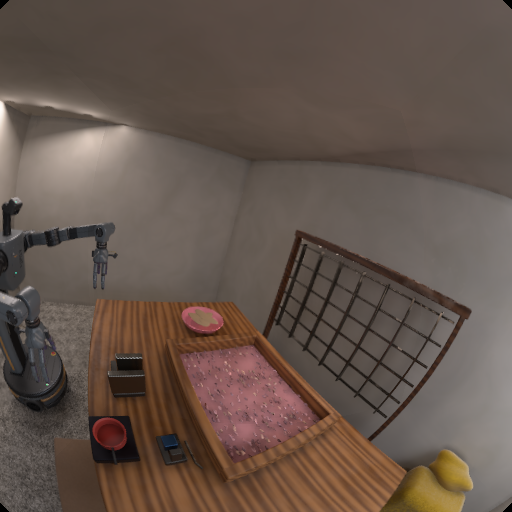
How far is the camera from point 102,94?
2.939 feet

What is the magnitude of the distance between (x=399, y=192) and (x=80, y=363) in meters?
2.973

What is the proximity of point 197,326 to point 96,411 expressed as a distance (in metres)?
0.915

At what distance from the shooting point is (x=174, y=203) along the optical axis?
2.393 metres

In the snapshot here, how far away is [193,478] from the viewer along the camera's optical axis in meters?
0.447

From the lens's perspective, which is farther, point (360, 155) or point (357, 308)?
point (357, 308)

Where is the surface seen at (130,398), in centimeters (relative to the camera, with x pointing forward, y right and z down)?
(69.6, -56.3, 64.0)

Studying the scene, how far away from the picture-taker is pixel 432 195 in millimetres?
955

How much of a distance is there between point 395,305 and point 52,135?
3.479m

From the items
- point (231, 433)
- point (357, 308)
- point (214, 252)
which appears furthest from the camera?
point (214, 252)

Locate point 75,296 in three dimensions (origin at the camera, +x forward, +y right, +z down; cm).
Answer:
(202.6, -231.0, 51.8)

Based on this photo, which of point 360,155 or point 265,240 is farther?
point 265,240

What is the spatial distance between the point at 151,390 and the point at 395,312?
1.438m

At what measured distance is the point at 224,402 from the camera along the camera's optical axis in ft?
2.794

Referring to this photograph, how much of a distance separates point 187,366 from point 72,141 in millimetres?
2479

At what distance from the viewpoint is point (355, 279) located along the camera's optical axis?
1.397 metres

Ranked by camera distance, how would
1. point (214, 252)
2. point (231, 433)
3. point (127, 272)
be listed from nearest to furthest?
point (231, 433) < point (127, 272) < point (214, 252)

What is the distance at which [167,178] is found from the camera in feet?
7.343

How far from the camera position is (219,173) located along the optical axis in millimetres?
2549

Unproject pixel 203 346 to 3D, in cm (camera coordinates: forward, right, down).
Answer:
(115.3, -30.7, 53.0)

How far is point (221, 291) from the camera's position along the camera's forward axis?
3044 mm

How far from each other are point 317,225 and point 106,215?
7.339ft
